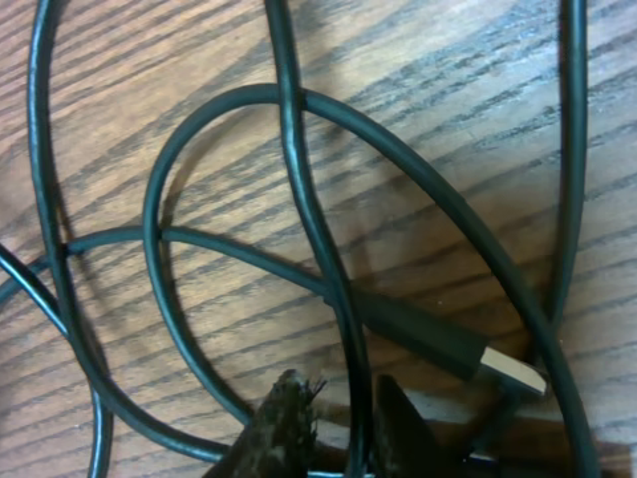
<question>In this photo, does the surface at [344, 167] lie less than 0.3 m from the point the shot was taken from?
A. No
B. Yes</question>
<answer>B</answer>
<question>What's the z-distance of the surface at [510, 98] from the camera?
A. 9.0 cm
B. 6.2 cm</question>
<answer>A</answer>
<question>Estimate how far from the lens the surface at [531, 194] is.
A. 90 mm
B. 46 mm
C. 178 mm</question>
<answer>A</answer>
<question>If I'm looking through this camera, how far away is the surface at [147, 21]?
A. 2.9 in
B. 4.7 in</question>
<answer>B</answer>
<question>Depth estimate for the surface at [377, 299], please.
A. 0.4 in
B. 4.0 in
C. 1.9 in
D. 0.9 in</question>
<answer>B</answer>
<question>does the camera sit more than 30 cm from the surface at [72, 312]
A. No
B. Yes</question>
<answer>A</answer>
